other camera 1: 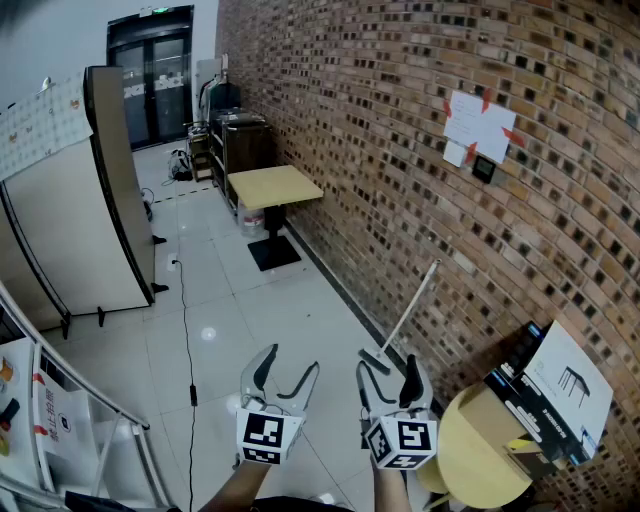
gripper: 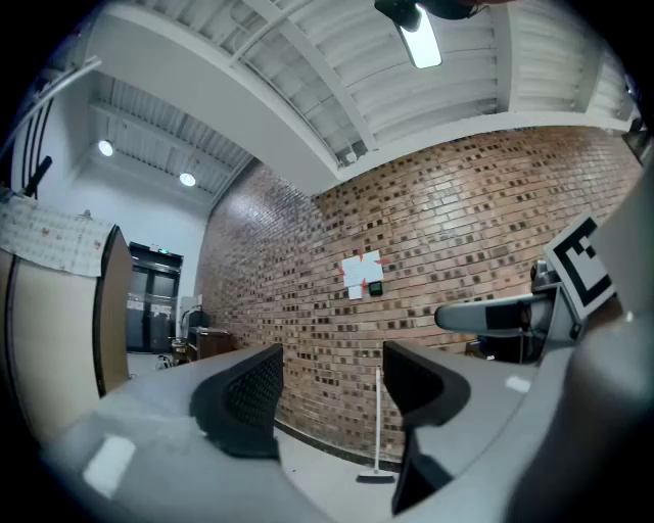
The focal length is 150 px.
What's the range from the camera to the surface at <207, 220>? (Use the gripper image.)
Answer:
488.8 cm
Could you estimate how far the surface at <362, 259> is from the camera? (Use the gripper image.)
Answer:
110.7 cm
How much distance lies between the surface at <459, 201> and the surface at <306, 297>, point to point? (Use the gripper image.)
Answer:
137.2 cm
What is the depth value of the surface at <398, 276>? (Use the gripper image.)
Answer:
94.3 cm
